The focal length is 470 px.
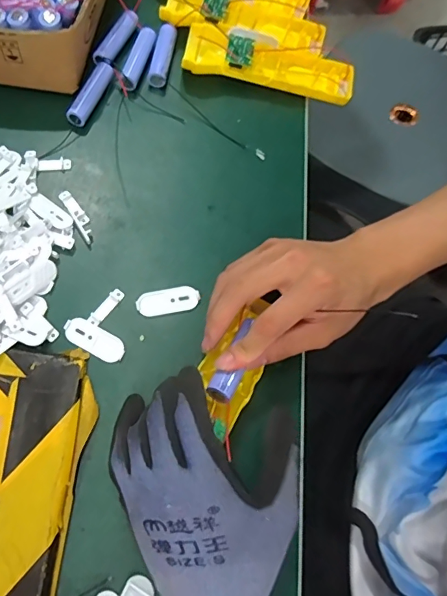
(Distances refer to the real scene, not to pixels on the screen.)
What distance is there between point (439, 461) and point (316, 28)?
1.394 ft

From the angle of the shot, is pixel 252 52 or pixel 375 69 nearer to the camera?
pixel 252 52

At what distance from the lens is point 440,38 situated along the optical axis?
127.4 centimetres

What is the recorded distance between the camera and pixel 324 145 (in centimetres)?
74.4

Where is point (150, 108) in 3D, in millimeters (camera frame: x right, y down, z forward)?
(-72, -182, 437)

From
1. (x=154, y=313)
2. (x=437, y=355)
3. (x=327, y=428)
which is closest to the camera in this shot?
(x=154, y=313)

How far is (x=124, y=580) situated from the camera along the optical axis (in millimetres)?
308

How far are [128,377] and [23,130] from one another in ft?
0.829

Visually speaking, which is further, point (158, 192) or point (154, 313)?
point (158, 192)

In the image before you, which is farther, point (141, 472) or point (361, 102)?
point (361, 102)

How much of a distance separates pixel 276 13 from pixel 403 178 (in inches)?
15.04

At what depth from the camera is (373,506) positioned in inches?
18.03

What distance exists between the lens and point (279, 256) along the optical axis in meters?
0.329

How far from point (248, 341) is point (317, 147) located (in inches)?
20.42

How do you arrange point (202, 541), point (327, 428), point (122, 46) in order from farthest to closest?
point (327, 428), point (122, 46), point (202, 541)

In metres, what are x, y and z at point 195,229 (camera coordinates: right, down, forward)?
(-0.027, -0.059, 0.401)

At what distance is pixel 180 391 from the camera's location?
0.951ft

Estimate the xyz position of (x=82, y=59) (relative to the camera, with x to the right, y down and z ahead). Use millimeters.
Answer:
(-131, -219, 409)

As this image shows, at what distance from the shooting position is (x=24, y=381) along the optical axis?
1.057ft

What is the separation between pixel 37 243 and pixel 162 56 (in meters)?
0.228

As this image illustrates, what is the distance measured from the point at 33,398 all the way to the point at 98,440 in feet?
0.185

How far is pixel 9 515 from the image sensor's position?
293mm

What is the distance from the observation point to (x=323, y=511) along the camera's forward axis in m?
0.493
